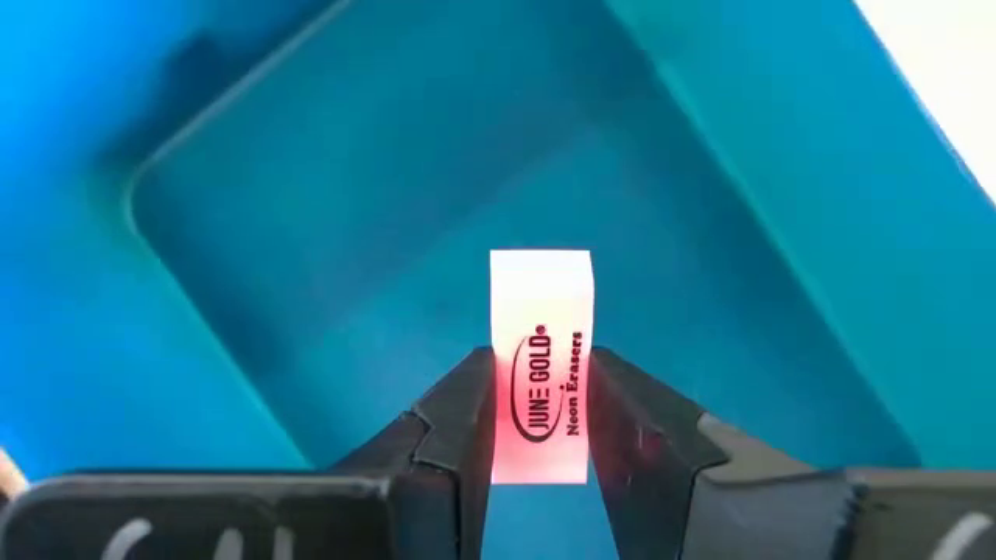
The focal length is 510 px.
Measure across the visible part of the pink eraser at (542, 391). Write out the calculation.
Real size ≈ 4.8 cm
Endpoints: (542, 251), (542, 482)
Size in the image = 482 - 251 = 231 px
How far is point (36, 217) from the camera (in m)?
0.142
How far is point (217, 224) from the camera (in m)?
0.168
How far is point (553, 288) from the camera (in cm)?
9.4
